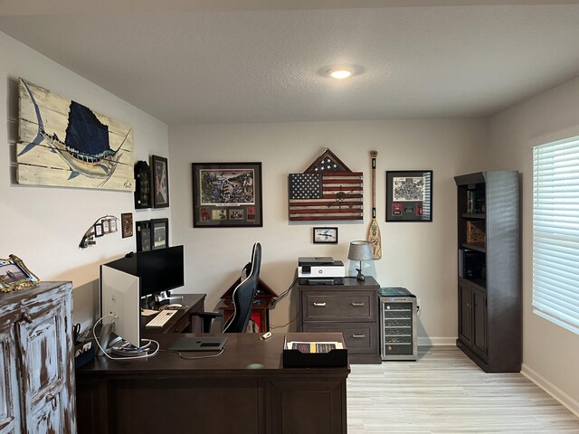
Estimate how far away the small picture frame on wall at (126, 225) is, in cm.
323.8
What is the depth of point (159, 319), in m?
2.900
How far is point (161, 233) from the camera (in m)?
3.960
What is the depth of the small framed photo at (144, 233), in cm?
358.2
